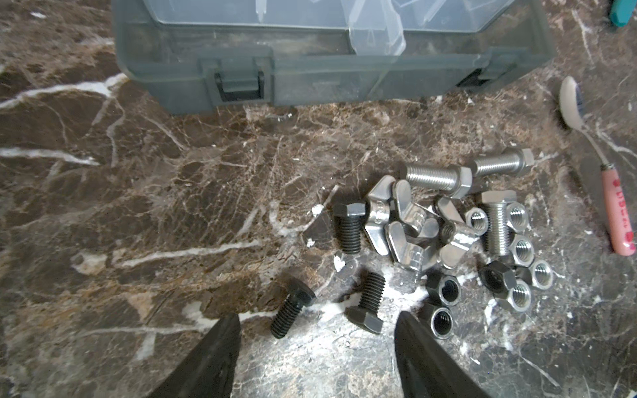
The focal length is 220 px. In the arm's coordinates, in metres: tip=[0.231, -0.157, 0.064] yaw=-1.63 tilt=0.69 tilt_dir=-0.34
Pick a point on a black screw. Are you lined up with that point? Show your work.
Black screw: pixel (302, 296)
Spot straight below the gripper: (297, 301)
Gap right in the image ≈ 0.003 m
Gap up in the image ≈ 0.003 m
Image right, in the arm's axes = (cos(yaw), sin(yaw)) = (cos(-1.63), sin(-1.63)) = (-0.059, -0.998)
Image up, in the arm's axes = (-sin(yaw), cos(yaw)) = (0.998, -0.059)
Move = gap right × image right + gap up × image up = 0.003 × (-0.059, -0.998) + 0.003 × (0.998, -0.059) = (0.003, -0.003) m
New position = tip + move = (0.231, -0.157) + (0.003, -0.003) = (0.234, -0.160) m
Distance to move = √(0.003² + (-0.003)²) = 0.004 m
Lined up (within 0.02 m)? 0.004 < 0.02, so yes
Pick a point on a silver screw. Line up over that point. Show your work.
Silver screw: pixel (516, 161)
Spot straight below the gripper: (297, 301)
Gap right in the image ≈ 0.186 m
Gap up in the image ≈ 0.096 m
Image right, in the arm's axes = (cos(yaw), sin(yaw)) = (cos(-1.63), sin(-1.63)) = (-0.059, -0.998)
Image up, in the arm's axes = (-sin(yaw), cos(yaw)) = (0.998, -0.059)
Move = gap right × image right + gap up × image up = 0.186 × (-0.059, -0.998) + 0.096 × (0.998, -0.059) = (0.085, -0.191) m
New position = tip + move = (0.231, -0.157) + (0.085, -0.191) = (0.316, -0.348) m
Distance to move = √(0.085² + (-0.191)²) = 0.209 m
Lined up already (within 0.02 m)? 0.209 ≥ 0.02, so no
